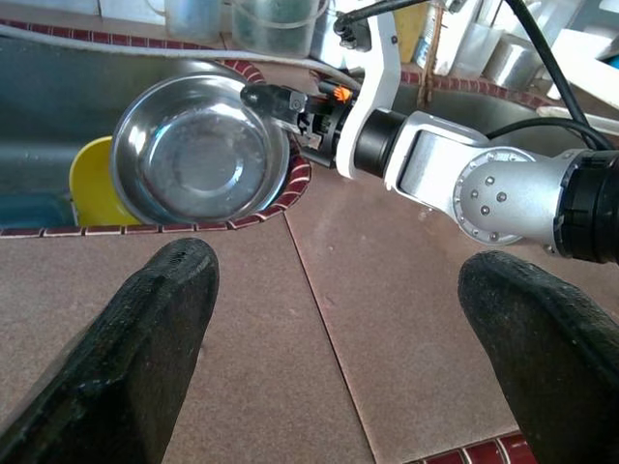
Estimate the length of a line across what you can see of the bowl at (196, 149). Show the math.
Real span ≈ 14.4 cm
Opposite edges: (110, 168), (281, 131)
Span in the image = sqrt((281 - 110)^2 + (168 - 131)^2) = 175 px
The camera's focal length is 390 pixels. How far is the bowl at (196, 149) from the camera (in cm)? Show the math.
Depth = focal length * real span / span in the image = 390 * 14.4 / 175 = 32.1 cm
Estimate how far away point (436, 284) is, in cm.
24.4
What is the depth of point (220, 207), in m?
0.327
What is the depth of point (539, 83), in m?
0.686
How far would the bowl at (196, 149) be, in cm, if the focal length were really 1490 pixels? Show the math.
Depth = focal length * real span / span in the image = 1490 * 14.4 / 175 = 122.6 cm
